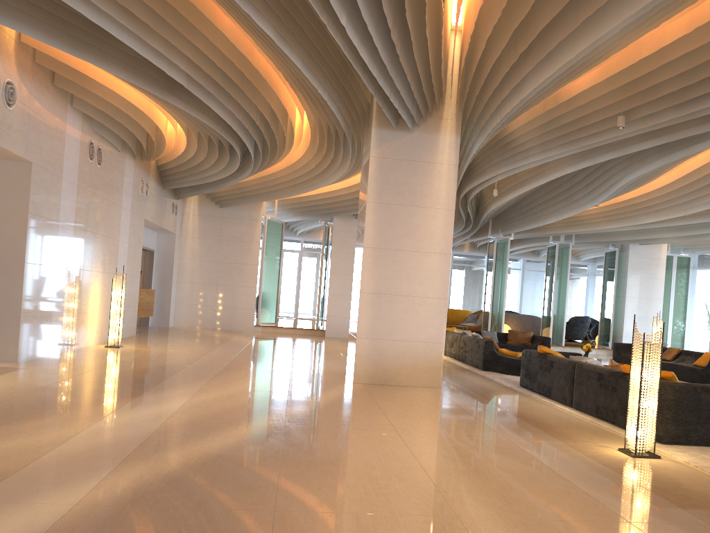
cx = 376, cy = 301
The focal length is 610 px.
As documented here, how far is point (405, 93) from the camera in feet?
24.4

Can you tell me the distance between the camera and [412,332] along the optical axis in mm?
8553

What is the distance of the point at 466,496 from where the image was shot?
373 centimetres

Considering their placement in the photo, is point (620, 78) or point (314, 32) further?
point (620, 78)

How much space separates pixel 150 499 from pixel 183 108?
247 inches

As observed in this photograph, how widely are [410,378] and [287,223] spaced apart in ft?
51.8

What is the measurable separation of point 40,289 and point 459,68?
649 cm

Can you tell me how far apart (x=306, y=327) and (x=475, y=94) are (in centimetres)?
1233

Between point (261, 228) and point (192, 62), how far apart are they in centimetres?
1096

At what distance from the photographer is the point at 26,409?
206 inches

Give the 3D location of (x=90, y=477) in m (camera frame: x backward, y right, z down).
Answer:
(-3.55, -1.65, 1.01)

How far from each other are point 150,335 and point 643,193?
37.3 feet

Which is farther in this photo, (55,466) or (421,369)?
(421,369)

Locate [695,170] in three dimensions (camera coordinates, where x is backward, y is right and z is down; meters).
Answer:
(-11.45, 5.94, -2.45)

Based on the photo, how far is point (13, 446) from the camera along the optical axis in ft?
13.4

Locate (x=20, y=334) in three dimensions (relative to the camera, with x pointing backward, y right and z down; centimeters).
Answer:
(-798, -462, 43)

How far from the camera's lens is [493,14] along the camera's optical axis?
5906mm

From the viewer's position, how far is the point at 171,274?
1712cm

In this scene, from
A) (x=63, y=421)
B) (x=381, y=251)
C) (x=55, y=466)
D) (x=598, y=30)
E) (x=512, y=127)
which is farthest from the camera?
(x=512, y=127)

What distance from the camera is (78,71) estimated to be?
8.48 metres

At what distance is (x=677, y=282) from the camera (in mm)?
19830

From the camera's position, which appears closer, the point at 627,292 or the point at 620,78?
the point at 620,78

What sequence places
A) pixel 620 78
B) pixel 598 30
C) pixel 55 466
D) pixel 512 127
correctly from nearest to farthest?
pixel 55 466 < pixel 598 30 < pixel 620 78 < pixel 512 127
